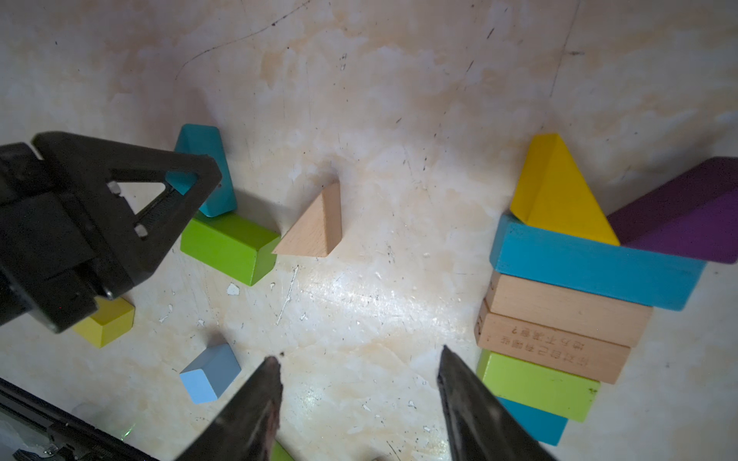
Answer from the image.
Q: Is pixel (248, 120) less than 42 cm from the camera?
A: yes
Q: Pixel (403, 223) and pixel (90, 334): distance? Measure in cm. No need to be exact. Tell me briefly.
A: Around 31 cm, point to point.
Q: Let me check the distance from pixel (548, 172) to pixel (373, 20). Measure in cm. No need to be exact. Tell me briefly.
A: Close to 12 cm.
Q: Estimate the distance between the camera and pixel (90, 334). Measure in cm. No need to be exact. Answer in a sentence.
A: That's 24 cm.
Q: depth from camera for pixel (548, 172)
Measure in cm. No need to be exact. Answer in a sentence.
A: It's roughly 12 cm from the lens.
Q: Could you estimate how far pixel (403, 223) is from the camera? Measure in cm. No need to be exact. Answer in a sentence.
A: Its depth is about 17 cm.
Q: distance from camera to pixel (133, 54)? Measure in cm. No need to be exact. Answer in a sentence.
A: Pixel (133, 54) sits about 19 cm away.
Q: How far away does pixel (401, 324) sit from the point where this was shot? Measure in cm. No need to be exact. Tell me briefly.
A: Roughly 19 cm.
